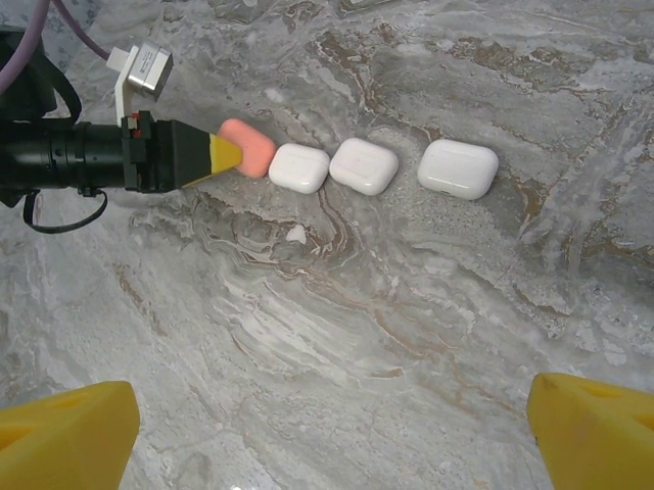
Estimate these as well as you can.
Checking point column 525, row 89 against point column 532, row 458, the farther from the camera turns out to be point column 525, row 89.
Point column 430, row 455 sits 27.0 cm from the camera.
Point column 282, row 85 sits 45.0 cm from the camera.
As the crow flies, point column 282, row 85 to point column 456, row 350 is 33.7 cm.
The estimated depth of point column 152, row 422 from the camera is 36.0 cm.
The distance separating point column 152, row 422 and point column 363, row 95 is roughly 37.1 cm.
